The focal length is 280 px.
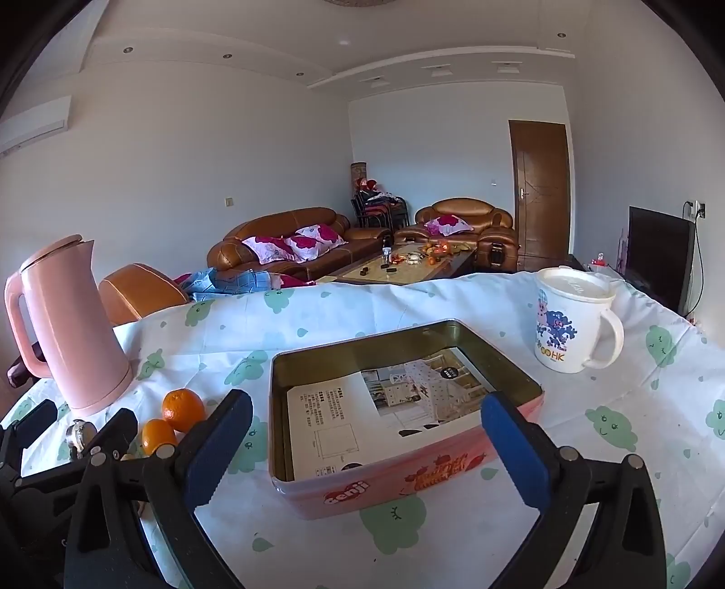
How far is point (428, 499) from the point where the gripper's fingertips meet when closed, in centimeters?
10.3

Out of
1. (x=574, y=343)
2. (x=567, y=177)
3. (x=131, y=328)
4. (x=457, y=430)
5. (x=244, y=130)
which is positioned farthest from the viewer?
(x=567, y=177)

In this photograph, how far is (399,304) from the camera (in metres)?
0.35

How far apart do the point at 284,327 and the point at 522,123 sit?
4.49m

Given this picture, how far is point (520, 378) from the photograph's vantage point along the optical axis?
20.0cm

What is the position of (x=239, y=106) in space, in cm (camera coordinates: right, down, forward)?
(-143.8, -235.0, 228.7)

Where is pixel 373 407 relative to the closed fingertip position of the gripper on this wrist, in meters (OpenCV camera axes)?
(0.006, 0.051, 0.118)

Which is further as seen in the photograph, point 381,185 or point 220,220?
point 381,185

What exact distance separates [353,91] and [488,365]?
15.747 ft

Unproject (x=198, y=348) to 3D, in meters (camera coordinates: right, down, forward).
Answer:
(-0.235, 0.051, 0.339)

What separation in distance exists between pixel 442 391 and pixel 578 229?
4.26 meters

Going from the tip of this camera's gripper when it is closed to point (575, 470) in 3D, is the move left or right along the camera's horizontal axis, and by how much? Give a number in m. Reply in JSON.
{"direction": "right", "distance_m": 0.054}

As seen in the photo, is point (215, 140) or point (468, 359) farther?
point (215, 140)

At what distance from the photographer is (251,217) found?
9.213 feet

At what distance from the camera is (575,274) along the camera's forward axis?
26.8cm

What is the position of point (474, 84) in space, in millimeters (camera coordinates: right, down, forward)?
(1650, -3451, 2928)

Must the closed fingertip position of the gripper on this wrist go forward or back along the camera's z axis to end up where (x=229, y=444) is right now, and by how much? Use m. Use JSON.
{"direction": "back", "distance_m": 0.051}

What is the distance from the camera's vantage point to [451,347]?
0.31 metres

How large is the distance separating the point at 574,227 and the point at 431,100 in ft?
9.58

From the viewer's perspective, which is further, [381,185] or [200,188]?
[381,185]

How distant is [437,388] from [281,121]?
3.81 metres

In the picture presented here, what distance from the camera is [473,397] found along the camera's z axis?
24.1cm

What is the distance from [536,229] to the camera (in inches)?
136.99

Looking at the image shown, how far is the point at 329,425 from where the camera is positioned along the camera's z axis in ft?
0.76

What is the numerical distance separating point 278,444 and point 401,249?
220.7 cm

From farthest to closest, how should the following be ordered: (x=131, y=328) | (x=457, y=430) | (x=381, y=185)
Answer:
(x=381, y=185) > (x=131, y=328) > (x=457, y=430)

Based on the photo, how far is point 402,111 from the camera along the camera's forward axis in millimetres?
3604
